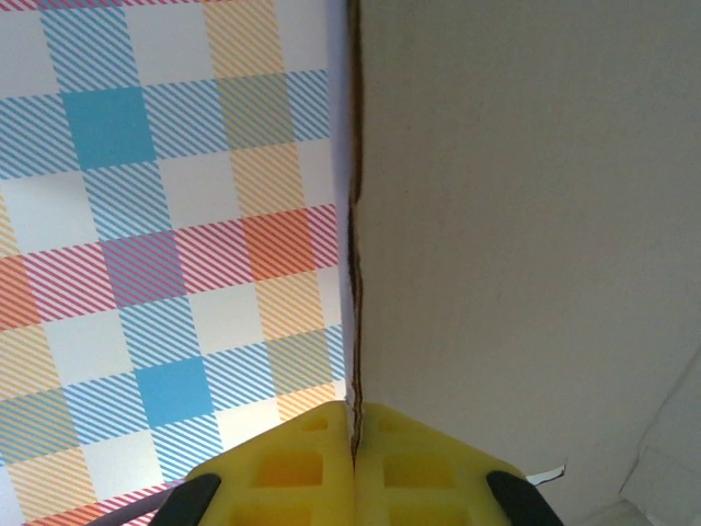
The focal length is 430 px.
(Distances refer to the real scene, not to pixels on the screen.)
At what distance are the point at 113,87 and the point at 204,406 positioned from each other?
0.426 m

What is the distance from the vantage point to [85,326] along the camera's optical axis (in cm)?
54.2

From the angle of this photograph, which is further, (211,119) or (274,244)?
(274,244)

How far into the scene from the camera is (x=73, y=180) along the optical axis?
51.1 cm

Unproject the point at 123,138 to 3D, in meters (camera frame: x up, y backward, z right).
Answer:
(0.152, -0.516, -0.269)

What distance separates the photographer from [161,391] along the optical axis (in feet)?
1.908

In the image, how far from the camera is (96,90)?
50.1 centimetres

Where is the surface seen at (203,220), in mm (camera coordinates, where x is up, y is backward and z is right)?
(57, -557, -184)

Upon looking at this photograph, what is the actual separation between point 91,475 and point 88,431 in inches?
2.56

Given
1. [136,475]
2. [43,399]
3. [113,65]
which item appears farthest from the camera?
[136,475]

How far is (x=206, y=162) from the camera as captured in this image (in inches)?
21.48

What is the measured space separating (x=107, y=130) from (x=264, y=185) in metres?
0.195

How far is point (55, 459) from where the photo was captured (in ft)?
1.846

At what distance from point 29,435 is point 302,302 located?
0.390 metres

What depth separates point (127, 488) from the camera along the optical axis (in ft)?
1.950

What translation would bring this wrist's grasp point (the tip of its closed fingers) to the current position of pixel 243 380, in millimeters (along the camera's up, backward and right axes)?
(-130, -516, -146)

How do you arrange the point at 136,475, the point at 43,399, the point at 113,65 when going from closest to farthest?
the point at 113,65 < the point at 43,399 < the point at 136,475

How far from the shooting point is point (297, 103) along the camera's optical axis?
22.10 inches

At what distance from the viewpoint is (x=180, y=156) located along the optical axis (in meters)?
0.536

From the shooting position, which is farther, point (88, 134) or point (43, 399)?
point (43, 399)

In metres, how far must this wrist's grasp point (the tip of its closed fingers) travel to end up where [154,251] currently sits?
0.520

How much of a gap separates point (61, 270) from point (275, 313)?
27.0cm

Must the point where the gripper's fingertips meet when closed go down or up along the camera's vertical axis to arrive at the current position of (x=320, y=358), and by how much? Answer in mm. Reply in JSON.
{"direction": "down", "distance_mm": 103}

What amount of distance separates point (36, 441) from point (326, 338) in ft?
1.312

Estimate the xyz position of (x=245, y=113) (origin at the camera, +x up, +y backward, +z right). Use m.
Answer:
(0.193, -0.547, -0.127)

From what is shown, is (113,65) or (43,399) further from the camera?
(43,399)
